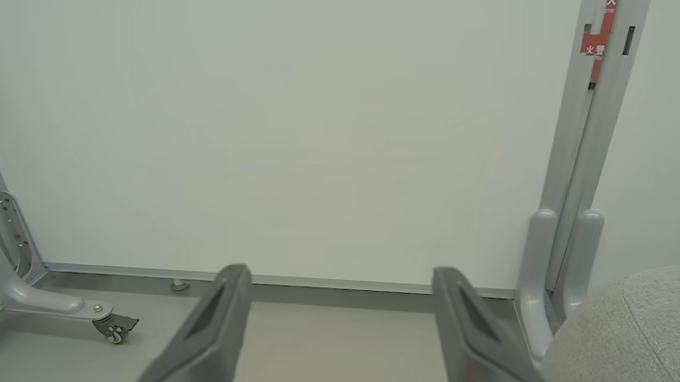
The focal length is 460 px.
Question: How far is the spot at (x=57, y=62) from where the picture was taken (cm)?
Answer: 72.8 cm.

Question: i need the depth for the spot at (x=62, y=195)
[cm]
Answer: 83.3 cm.

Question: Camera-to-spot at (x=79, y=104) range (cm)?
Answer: 75.4 cm.

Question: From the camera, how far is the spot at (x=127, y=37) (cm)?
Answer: 69.9 cm.

